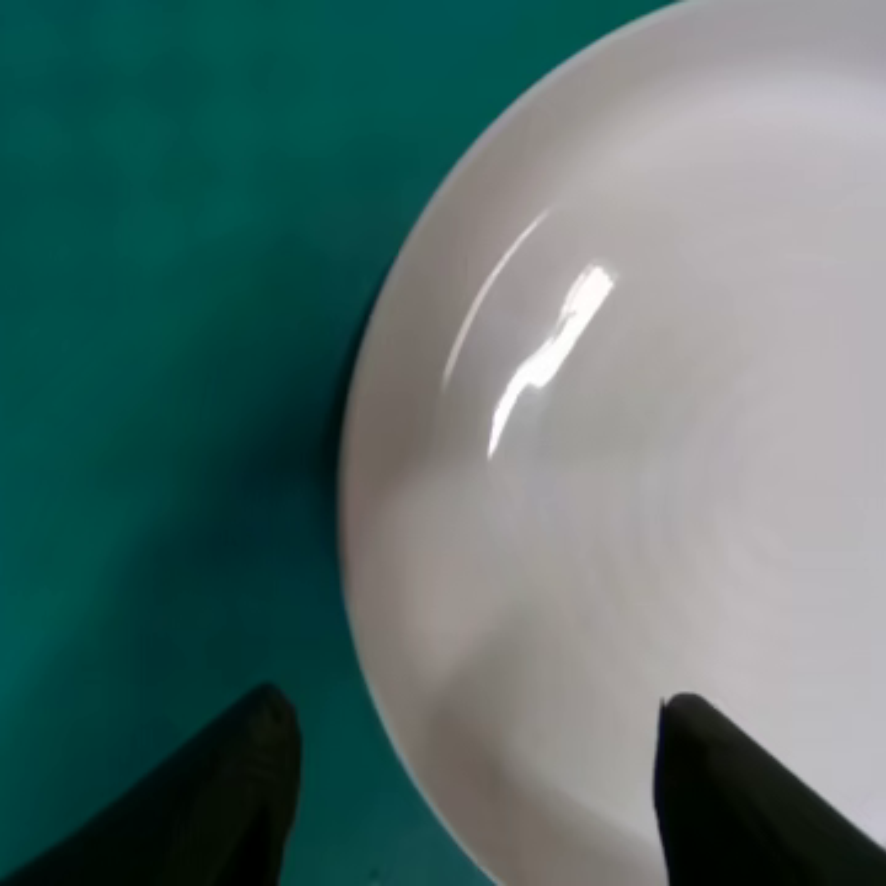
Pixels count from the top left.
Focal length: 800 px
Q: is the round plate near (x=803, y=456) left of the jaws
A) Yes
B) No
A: B
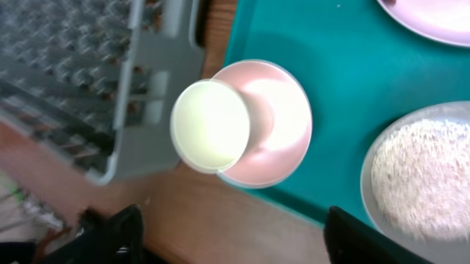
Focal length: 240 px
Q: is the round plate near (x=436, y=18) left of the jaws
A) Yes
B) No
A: B
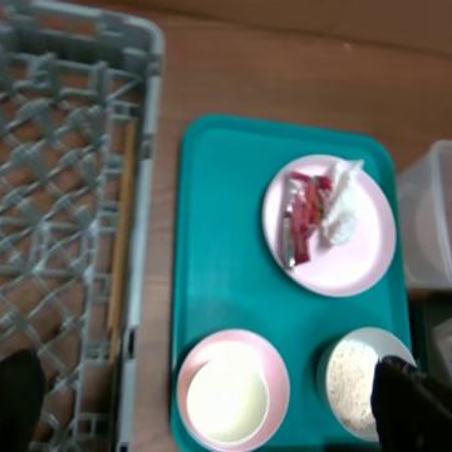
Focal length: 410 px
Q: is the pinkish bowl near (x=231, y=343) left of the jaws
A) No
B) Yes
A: A
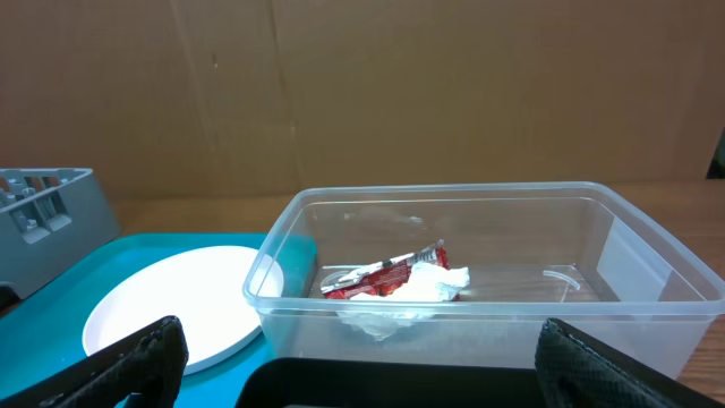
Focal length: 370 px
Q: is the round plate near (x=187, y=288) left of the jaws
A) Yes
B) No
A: A
